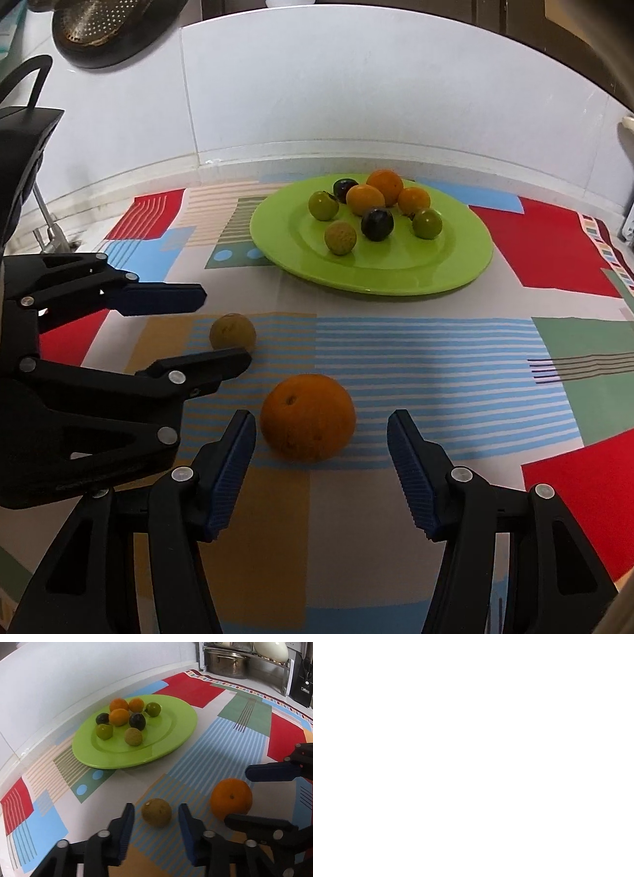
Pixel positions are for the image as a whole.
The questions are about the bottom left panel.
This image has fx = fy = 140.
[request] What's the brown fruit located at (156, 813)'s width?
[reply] About 0.026 m across.
